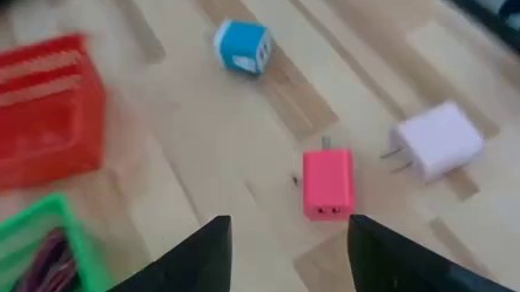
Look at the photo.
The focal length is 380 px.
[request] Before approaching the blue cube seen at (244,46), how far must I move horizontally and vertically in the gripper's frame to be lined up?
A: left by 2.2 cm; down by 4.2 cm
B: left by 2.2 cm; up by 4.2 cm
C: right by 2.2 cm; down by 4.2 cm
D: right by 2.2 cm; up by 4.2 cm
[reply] B
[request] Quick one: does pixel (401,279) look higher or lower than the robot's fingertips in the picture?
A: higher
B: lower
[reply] B
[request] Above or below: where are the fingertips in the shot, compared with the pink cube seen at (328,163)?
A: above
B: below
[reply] B
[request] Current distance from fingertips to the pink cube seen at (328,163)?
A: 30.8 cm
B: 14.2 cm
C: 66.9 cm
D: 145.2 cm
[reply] B
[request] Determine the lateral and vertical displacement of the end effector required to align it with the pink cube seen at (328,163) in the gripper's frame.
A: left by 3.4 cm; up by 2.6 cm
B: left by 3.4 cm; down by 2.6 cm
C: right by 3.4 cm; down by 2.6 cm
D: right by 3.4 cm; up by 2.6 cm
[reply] C
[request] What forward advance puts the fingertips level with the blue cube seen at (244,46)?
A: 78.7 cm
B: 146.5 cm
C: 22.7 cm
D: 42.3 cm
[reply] C
